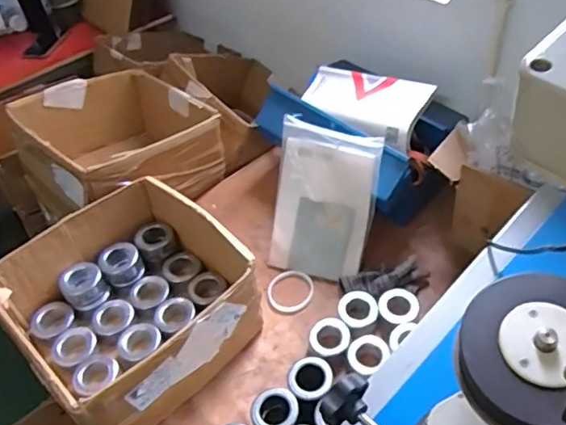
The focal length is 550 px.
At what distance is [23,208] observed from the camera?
4.517 ft

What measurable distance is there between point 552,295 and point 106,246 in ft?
2.53

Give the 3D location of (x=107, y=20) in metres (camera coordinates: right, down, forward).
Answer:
(-0.539, -0.598, 1.739)

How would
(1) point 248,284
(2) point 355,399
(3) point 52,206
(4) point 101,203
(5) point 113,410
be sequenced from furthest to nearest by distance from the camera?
(3) point 52,206 > (4) point 101,203 > (1) point 248,284 > (5) point 113,410 > (2) point 355,399

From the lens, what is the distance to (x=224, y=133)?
1.18m

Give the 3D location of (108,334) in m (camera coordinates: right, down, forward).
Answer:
(-0.287, 0.202, 0.949)

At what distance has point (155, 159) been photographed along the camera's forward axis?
1037mm

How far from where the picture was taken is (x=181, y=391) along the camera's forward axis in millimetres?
855

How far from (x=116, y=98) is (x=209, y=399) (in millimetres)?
711

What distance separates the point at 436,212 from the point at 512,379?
69.1 cm

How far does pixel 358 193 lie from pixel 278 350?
30.4cm

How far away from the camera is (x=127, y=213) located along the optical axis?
1018 millimetres

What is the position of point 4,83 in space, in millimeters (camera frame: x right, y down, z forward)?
(-709, -332, 1460)

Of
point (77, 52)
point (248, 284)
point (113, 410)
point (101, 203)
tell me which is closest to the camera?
point (113, 410)

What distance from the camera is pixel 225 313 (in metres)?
0.83

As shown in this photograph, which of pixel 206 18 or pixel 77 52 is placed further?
pixel 206 18

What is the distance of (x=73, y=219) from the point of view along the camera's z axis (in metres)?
0.95

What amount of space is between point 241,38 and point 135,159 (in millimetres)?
896

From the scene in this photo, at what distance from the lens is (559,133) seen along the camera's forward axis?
14.7cm

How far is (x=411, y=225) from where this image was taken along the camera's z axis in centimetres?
109.6

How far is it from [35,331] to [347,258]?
0.55 meters

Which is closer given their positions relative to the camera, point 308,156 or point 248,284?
point 248,284

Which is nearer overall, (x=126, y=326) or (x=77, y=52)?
(x=126, y=326)
